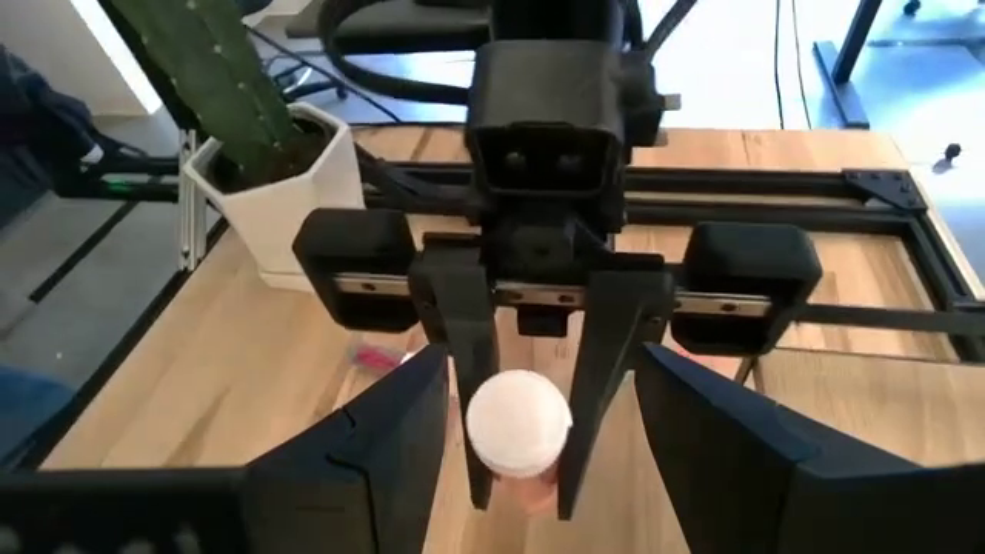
the white cap at (517, 414) depth (from camera) = 13 centimetres
